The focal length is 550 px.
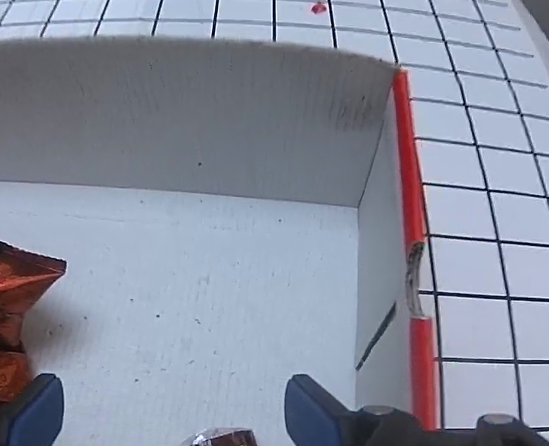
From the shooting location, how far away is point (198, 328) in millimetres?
277

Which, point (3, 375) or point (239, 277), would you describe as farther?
point (239, 277)

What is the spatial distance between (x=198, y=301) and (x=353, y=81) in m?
0.136

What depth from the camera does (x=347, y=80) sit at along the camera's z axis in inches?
9.81

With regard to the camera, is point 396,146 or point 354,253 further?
point 354,253

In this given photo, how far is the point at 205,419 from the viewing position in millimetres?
251

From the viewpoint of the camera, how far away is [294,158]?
0.295 metres

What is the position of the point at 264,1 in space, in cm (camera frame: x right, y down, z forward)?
(-0.3, -18.6, 44.2)

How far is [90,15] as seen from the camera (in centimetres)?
42.3

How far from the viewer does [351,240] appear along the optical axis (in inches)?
12.36

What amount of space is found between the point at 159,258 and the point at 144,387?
2.87 inches

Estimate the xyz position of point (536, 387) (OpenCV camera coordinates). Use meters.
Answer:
(0.149, 0.087, 0.273)

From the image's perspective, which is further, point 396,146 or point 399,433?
point 396,146

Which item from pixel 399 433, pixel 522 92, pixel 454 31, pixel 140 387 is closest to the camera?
pixel 399 433

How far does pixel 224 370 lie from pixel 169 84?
142mm

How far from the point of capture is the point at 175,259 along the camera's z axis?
0.976 feet

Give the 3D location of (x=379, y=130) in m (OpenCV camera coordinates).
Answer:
(0.054, -0.046, 0.272)

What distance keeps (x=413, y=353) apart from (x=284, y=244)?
144 mm

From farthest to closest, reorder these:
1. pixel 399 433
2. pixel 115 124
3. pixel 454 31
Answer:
pixel 454 31
pixel 115 124
pixel 399 433

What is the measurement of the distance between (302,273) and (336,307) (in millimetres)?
27

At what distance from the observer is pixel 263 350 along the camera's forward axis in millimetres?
273

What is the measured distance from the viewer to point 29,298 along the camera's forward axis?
0.740 feet

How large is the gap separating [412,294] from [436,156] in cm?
19.0
